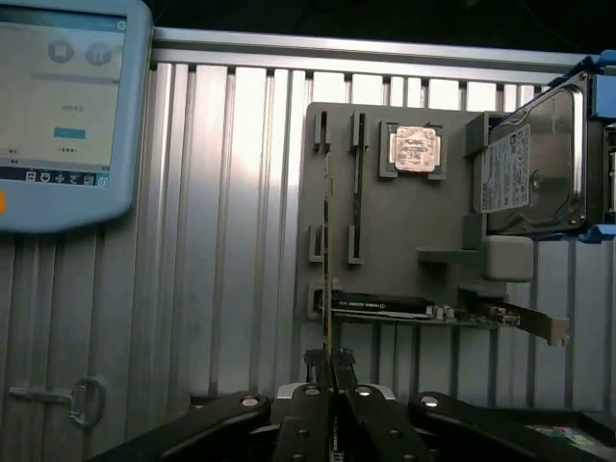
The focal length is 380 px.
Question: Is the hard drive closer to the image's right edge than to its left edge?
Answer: Yes.

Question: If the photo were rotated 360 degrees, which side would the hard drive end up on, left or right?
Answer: Right.

